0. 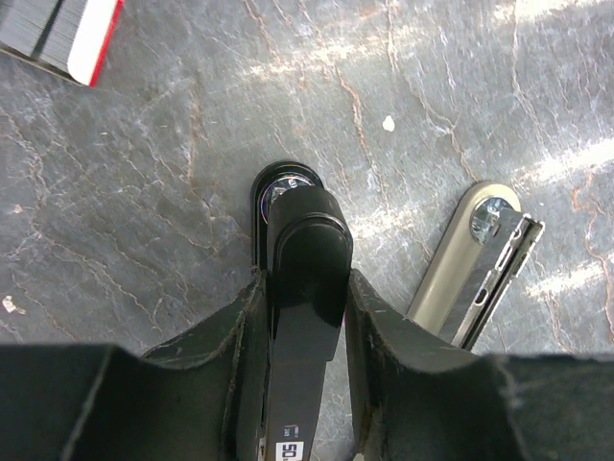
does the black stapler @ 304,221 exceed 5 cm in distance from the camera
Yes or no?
Yes.

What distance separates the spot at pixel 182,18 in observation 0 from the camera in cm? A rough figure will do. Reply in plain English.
That's 16 cm.

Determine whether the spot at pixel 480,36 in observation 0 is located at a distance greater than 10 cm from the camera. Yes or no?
Yes.

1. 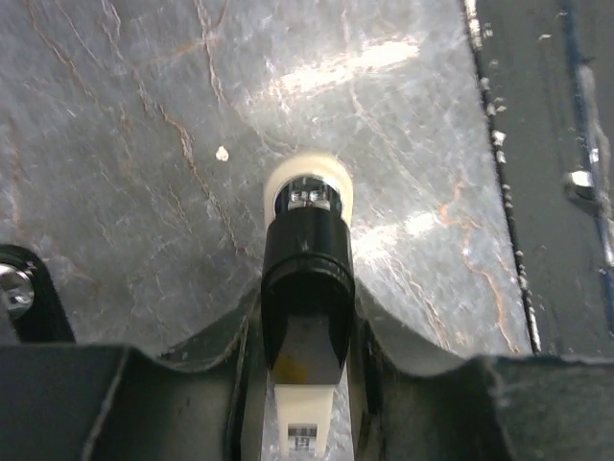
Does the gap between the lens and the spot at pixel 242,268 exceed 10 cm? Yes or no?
Yes.

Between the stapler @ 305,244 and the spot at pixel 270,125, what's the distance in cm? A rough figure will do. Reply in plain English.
That's roughly 11 cm.

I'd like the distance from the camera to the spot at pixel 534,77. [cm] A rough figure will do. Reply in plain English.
It's 23 cm away.

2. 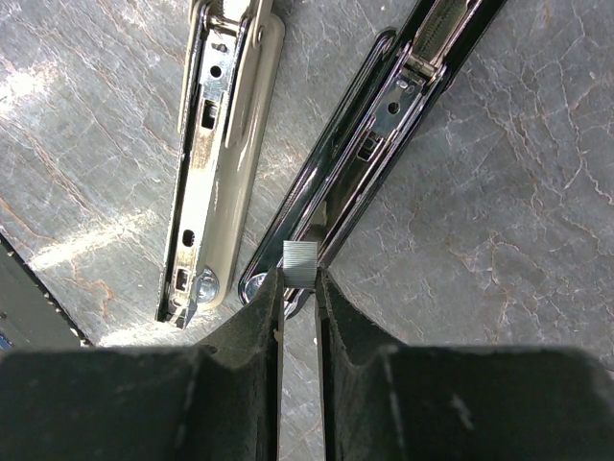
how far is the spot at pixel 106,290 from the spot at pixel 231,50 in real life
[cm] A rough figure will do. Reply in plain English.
Straight line: 17 cm.

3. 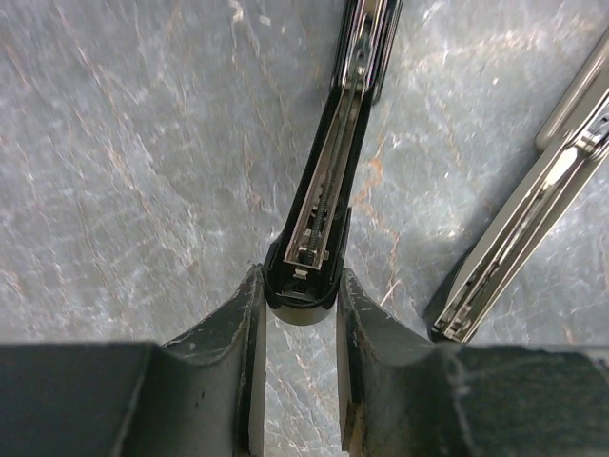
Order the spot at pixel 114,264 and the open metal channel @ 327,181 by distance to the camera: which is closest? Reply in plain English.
The open metal channel @ 327,181, by the look of it.

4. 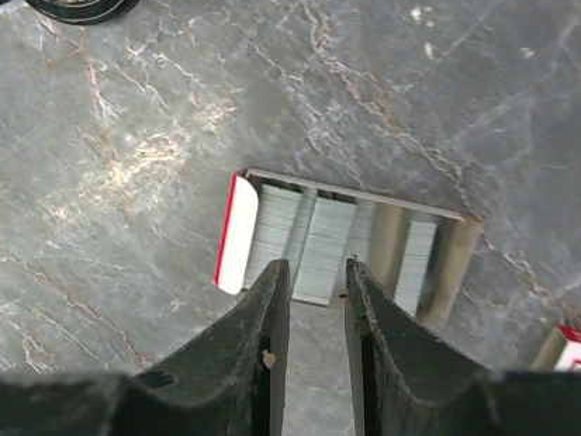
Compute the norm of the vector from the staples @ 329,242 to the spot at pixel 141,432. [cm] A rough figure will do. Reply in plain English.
Just about 13 cm.

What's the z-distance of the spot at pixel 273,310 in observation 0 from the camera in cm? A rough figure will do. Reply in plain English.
Around 14 cm.

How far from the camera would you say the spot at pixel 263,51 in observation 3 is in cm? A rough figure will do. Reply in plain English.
It's 24 cm away.

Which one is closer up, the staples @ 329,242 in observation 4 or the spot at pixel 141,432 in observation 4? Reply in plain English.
Looks like the spot at pixel 141,432 in observation 4.

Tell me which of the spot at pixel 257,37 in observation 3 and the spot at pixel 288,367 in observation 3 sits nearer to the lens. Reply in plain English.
The nearer one is the spot at pixel 257,37 in observation 3.

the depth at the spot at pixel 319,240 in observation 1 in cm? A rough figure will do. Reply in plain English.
Its depth is about 11 cm.

